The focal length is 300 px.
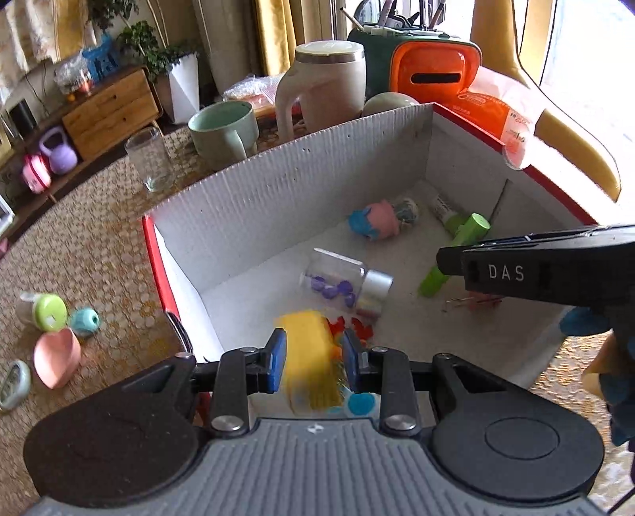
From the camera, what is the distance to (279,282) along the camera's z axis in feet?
0.858

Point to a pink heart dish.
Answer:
[56, 357]

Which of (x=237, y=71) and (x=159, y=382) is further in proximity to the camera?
(x=237, y=71)

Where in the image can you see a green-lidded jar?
(44, 312)

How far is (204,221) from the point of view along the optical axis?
20.9 centimetres

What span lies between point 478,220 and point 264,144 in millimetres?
320

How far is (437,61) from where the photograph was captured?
33.4cm

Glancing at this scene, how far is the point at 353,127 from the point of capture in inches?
8.77

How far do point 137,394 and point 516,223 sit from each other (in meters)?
0.284

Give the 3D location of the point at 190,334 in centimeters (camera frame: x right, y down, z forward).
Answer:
(-6.5, 3.7, 14.3)

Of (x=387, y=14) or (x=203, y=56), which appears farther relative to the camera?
(x=203, y=56)

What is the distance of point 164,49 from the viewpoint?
1.144 metres

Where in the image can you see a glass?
[151, 159]

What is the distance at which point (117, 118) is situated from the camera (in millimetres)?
1157

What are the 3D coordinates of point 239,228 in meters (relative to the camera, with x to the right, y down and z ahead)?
(-0.060, -0.029, 0.231)

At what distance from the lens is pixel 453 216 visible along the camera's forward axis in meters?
0.270

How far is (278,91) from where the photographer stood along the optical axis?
31.4 cm

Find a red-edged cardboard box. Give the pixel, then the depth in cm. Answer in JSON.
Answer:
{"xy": [302, 187], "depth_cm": 23.8}

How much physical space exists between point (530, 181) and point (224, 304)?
28.0 centimetres

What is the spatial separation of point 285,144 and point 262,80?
31.7 centimetres

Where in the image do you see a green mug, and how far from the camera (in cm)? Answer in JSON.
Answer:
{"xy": [224, 133], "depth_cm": 30.7}

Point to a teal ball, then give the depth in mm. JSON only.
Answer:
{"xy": [84, 320], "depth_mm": 232}
